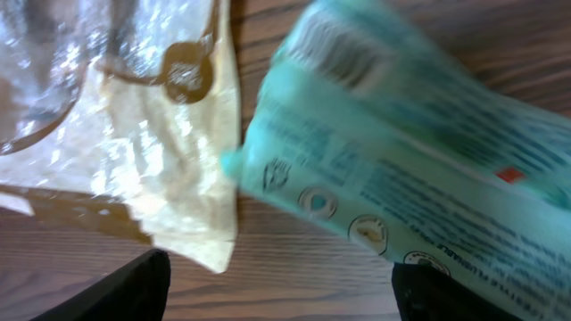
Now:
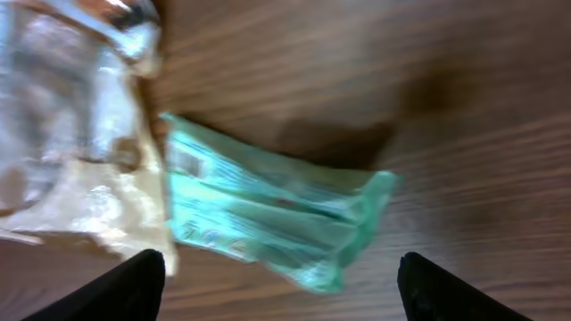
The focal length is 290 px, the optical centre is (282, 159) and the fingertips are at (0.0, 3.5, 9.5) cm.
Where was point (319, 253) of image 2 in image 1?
out of view
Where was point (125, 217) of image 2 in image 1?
[172, 174]
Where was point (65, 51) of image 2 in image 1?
out of view
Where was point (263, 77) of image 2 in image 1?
out of view
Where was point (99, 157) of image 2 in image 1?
[141, 72]
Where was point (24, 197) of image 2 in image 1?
[13, 133]
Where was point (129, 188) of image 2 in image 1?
[187, 129]
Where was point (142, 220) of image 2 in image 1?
[198, 184]
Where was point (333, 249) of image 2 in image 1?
out of view
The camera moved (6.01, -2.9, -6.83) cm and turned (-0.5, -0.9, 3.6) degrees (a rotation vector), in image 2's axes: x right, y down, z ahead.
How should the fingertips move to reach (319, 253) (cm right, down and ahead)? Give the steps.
Match in image 1: out of view, so can't triangulate
Estimated depth ≈ 13.3 cm
Right of the camera = (x − centre x) × depth ÷ focal length = (319 − 282) × 13.3 ÷ 290 = 1.7 cm
Down from the camera = (y − centre y) × depth ÷ focal length = (253 − 159) × 13.3 ÷ 290 = 4.3 cm
From the fingertips = (right, down, depth) − fingertips = (1.7, 4.3, 13.3) − (0.0, 3.5, 9.5) = (1.7, 0.8, 3.8) cm
Between the fingers? no
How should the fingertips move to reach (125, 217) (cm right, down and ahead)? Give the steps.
Match in image 1: (172, 174)
Lens distortion: small
With the camera's turn undone = (172, 174) rotated by (0.5, 0.9, -3.6) degrees = (178, 178)
Disparity in x = 178 − 125 = 53 px
Pixels from centre = 178 − 282 = -104 px
Depth = (focal length × move right − pixels from centre × move ahead) ÷ disparity = (290 × 6.01 − (-104) × (-6.83)) ÷ 53 = (1742.9 − 710.32) ÷ 53 = 1032.58 ÷ 53 = 19.5 cm
Right of the camera = (x − centre x) × depth ÷ focal length = (125 − 282) × 19.5 ÷ 290 = -10.6 cm
Down from the camera = (y − centre y) × depth ÷ focal length = (217 − 159) × 19.5 ÷ 290 = 3.9 cm
From the fingertips = (right, down, depth) − fingertips = (-10.6, 3.9, 19.5) − (0.0, 3.5, 9.5) = (-10.6, 0.4, 10.0) cm
Between the fingers? no
